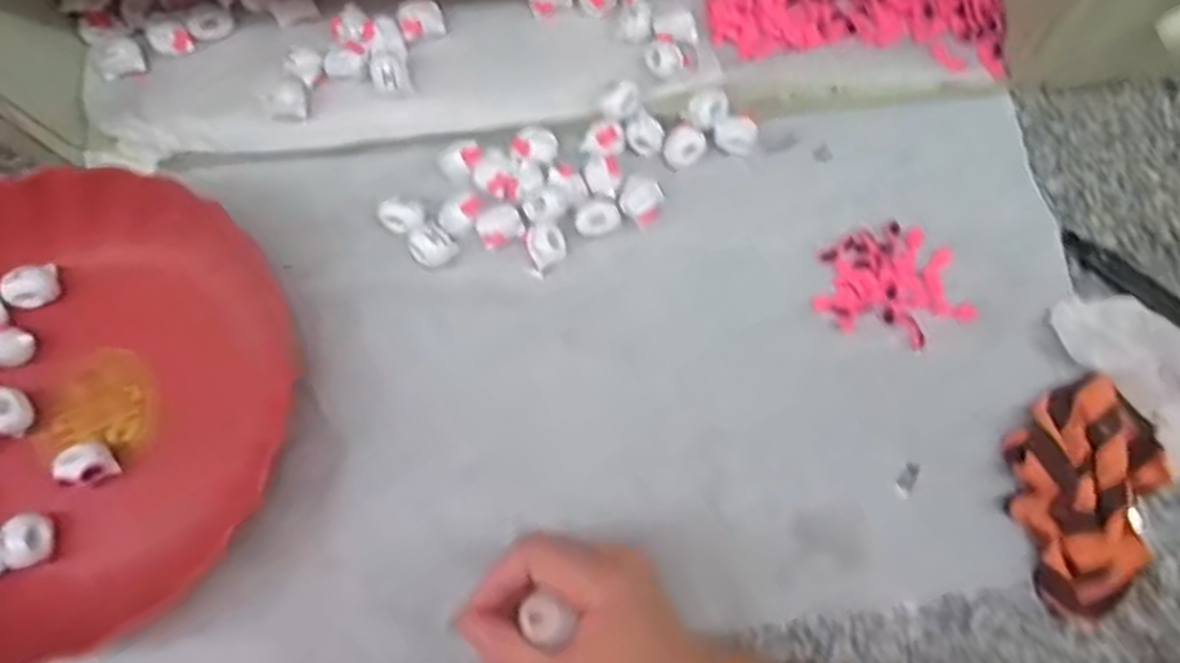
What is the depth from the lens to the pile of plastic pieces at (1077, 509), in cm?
42.0
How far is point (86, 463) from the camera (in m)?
0.420
